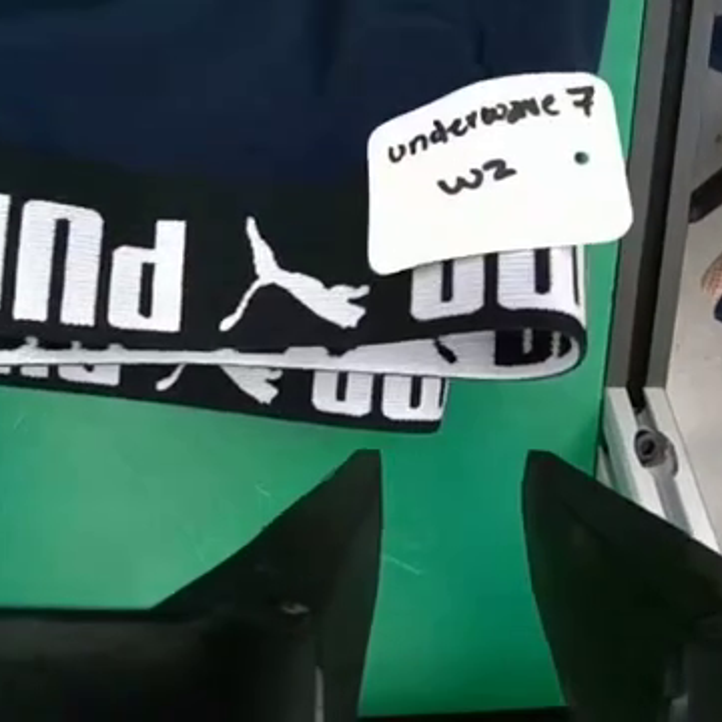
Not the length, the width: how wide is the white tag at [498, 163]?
4.9 centimetres

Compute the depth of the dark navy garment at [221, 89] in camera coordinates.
15.1 centimetres

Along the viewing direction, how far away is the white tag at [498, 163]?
12.1 centimetres

